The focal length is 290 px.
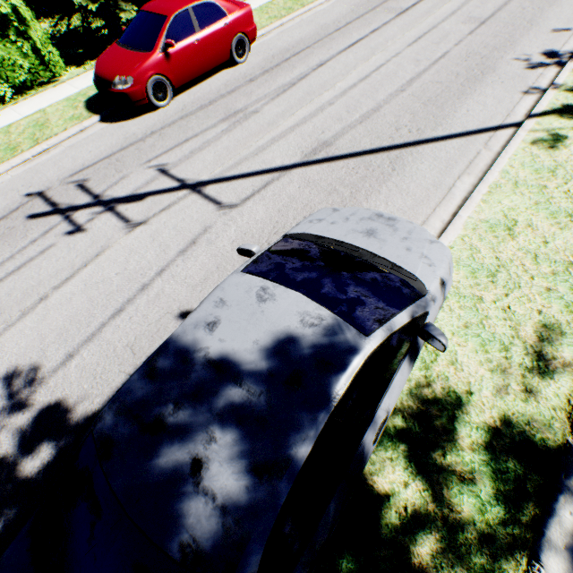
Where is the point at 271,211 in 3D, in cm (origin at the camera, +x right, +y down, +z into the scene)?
(-27, -134, 514)

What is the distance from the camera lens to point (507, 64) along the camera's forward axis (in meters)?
7.29

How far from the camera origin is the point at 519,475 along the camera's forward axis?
2.72 metres

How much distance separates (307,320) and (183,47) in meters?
8.75

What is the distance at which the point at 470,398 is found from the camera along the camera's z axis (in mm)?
3113

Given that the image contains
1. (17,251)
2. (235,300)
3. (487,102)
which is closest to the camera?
(235,300)

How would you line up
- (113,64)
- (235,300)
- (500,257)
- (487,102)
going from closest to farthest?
(235,300)
(500,257)
(487,102)
(113,64)

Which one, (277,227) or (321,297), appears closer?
(321,297)

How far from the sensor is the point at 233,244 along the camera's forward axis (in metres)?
4.80

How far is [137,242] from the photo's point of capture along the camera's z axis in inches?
199

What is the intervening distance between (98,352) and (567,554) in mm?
5370

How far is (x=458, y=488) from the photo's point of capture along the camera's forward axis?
2.71 metres

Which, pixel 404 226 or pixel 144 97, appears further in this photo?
pixel 144 97

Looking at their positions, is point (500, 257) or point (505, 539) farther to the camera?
point (500, 257)

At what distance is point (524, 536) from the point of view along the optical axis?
2.49 m

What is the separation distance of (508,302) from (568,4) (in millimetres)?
12111

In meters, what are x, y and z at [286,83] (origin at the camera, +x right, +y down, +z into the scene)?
(0.01, -5.54, 7.82)

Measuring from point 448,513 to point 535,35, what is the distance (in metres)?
11.9

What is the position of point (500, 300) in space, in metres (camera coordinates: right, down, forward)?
(2.77, 0.18, 3.70)

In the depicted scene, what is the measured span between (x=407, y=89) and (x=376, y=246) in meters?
6.23

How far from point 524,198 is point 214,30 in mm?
8559

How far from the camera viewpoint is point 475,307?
145 inches

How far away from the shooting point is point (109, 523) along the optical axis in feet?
5.42
